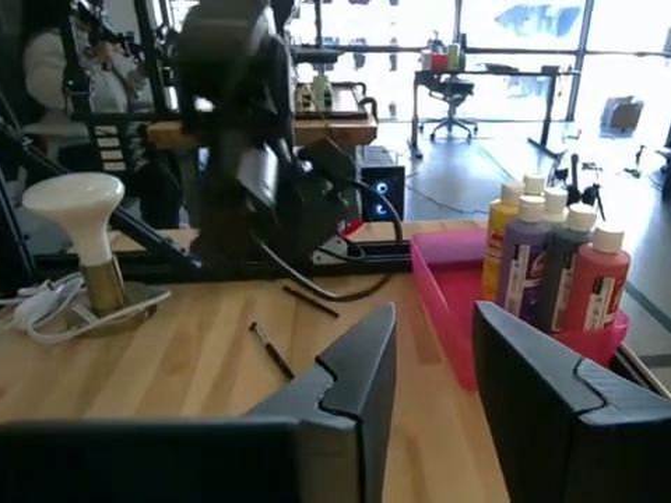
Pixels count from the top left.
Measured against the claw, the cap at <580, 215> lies right.
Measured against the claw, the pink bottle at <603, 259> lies right.
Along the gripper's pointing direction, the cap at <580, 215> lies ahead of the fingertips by 35.9 centimetres.
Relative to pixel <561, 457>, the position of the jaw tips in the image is higher.
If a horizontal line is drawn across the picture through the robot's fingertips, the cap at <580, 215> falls above it.
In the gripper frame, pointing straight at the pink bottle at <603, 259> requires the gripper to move down.
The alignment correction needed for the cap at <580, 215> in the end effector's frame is 17.7 centimetres right and 8.0 centimetres down.
